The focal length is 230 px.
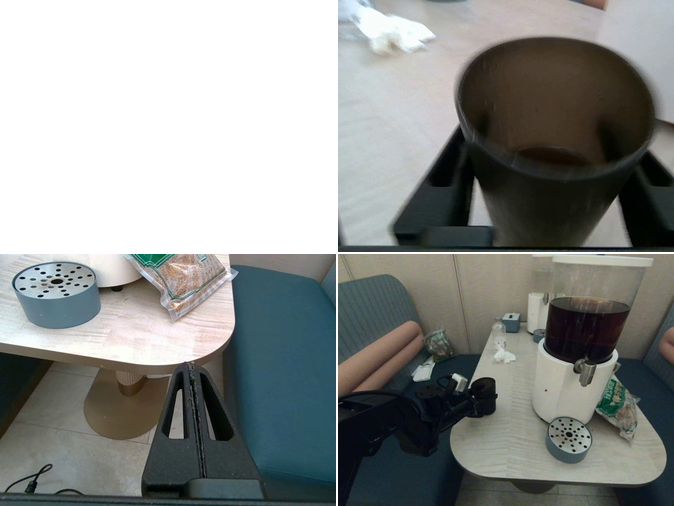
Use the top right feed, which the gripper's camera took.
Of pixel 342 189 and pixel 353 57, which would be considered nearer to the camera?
pixel 342 189

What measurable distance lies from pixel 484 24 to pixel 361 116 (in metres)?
0.328

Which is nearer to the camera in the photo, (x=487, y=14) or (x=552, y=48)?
(x=552, y=48)

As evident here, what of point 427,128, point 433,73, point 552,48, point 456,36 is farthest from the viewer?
point 456,36

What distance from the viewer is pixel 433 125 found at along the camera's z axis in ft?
0.806

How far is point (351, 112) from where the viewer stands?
0.856ft

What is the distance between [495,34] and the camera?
451 millimetres

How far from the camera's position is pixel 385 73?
328 mm

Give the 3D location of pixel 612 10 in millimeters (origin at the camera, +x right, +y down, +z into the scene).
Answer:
(116, -126, 242)

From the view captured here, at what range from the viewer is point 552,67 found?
0.135 meters

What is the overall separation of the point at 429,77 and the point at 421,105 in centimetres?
6.6

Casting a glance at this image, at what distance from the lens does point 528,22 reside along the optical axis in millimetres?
515

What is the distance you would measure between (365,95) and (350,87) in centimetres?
3.0

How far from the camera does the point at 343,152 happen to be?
0.714 feet

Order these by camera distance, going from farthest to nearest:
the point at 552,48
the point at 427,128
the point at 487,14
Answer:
the point at 487,14 > the point at 427,128 > the point at 552,48

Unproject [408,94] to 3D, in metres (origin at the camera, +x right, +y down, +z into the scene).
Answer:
(-0.121, -0.039, 0.289)

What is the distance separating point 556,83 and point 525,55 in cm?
2.6

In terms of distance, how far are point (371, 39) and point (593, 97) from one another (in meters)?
0.365

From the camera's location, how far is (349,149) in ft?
0.721

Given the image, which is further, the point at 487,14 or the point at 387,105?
the point at 487,14

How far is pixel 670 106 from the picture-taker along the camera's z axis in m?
0.222

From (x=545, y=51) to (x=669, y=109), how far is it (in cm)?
17.5

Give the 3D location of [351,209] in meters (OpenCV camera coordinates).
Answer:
(-0.116, 0.063, 0.177)
